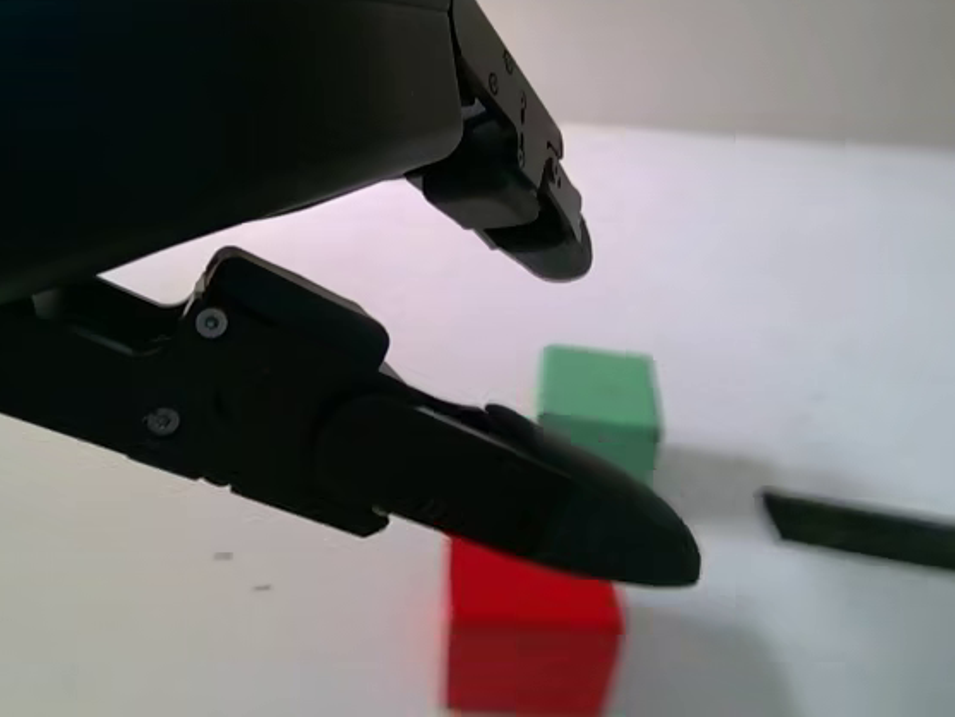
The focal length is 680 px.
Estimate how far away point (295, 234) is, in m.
0.433
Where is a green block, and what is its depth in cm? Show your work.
Position in the image: (599, 395)
Opposite edges: (538, 406), (659, 420)
Apparent size = sqrt((659 - 538)**2 + (420 - 406)**2) = 122 px
True size ~ 4.4 cm
Distance from the camera = focal length * true size / apparent size = 680 * 4.4 / 122 = 24.5 cm
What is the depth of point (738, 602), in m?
0.233
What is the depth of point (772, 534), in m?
0.254
